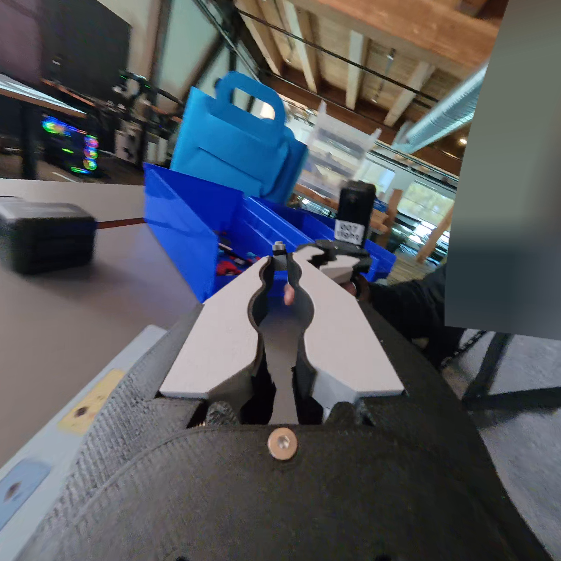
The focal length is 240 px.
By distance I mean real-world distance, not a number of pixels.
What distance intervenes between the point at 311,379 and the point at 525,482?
1.135 feet

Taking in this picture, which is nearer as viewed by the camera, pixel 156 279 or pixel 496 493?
pixel 496 493

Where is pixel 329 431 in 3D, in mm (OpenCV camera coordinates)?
(11, 33, 52)

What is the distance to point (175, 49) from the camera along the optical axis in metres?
4.353

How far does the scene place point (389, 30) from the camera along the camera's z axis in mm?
2829

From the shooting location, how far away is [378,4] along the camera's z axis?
9.108 ft

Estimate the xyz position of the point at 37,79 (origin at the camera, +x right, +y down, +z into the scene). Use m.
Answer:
(-2.797, -2.314, 2.790)

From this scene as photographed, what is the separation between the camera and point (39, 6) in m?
2.559

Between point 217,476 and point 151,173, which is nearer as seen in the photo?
point 217,476

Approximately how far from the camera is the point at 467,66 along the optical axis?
9.102 ft

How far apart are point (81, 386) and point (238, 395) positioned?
0.180m

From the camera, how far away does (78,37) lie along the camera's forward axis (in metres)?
2.957

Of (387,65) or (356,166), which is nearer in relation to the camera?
(356,166)

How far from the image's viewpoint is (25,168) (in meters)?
1.814

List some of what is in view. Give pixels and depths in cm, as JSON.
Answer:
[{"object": "tabletop", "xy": [73, 305], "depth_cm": 23.6}, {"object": "blue bag", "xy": [237, 144], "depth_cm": 59.4}]

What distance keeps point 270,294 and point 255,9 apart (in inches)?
267.93

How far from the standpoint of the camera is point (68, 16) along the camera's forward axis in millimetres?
2801

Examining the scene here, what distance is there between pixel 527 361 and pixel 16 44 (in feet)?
14.946
